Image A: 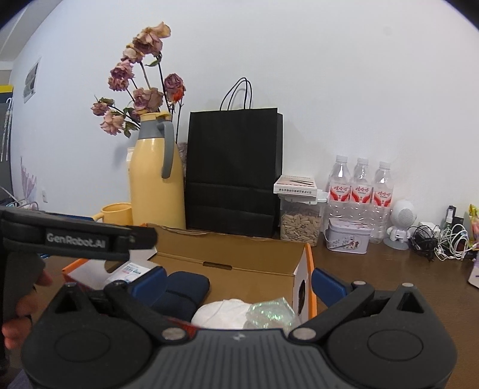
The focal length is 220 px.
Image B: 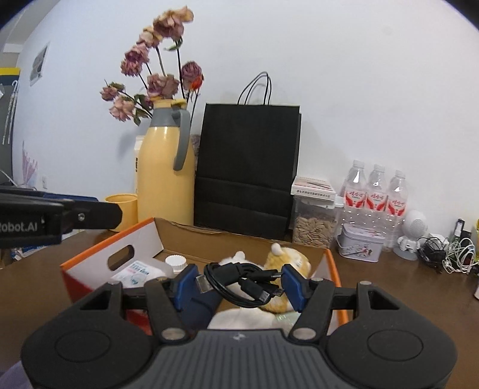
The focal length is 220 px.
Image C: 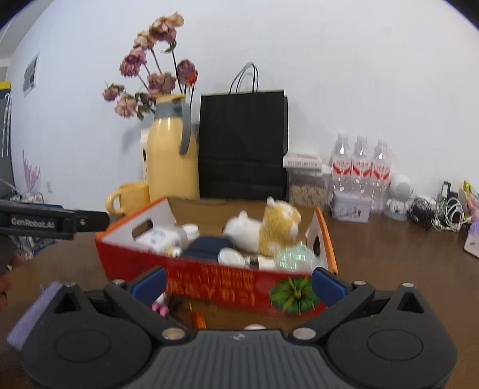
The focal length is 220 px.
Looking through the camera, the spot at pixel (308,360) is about 44 mm away.
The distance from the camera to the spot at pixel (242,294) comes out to 244 mm.
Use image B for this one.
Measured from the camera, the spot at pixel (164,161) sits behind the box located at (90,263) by 185 mm.
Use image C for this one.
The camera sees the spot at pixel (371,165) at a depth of 554 mm.
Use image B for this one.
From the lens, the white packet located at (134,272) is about 274 mm away.
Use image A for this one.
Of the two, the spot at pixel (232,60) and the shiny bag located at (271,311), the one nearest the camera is the shiny bag located at (271,311).
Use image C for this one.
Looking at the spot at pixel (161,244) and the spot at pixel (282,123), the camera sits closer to the spot at pixel (161,244).
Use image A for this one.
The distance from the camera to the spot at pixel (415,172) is 492 mm.
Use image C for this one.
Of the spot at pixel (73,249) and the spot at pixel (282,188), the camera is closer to the spot at pixel (73,249).
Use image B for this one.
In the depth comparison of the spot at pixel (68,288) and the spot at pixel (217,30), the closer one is the spot at pixel (68,288).
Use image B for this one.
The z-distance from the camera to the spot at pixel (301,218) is 503 mm.
